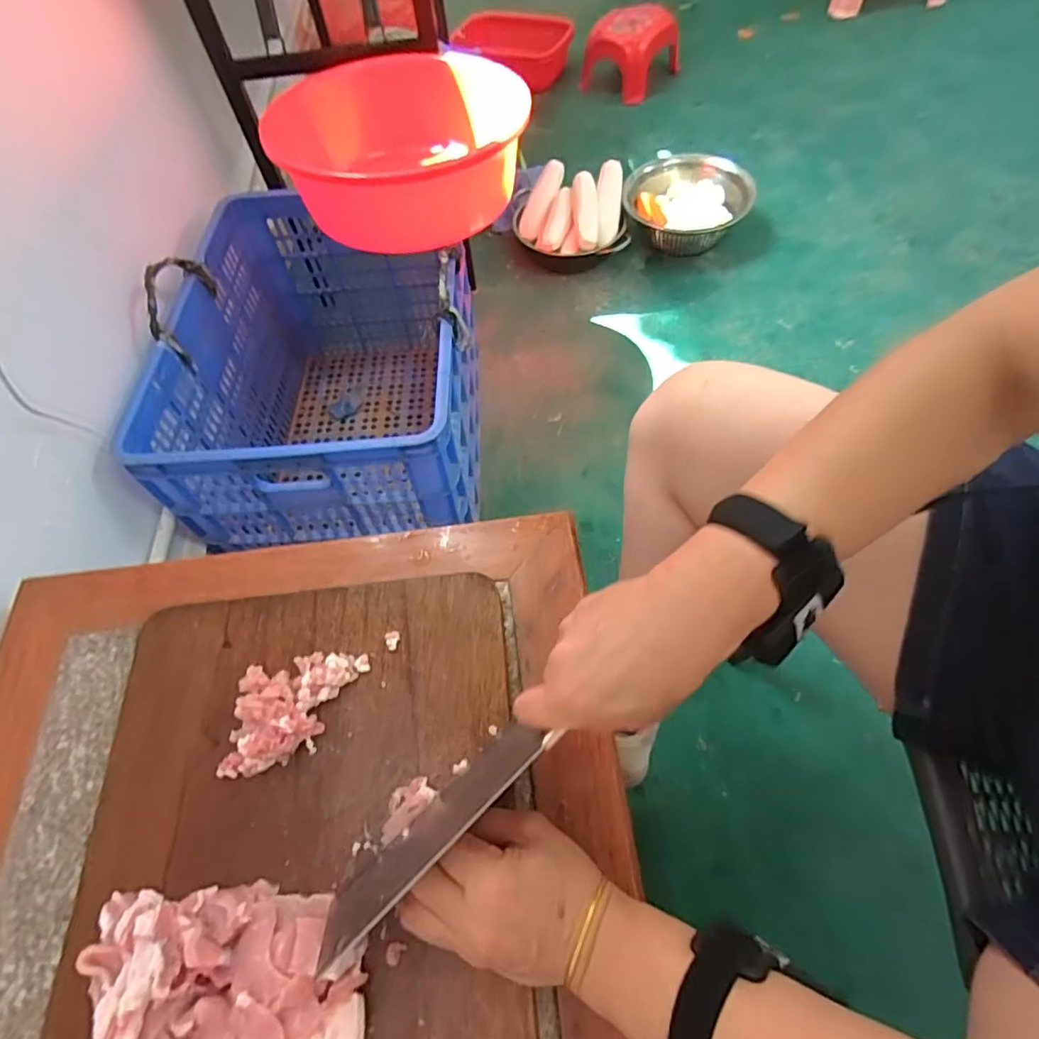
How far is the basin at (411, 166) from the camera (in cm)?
90.5
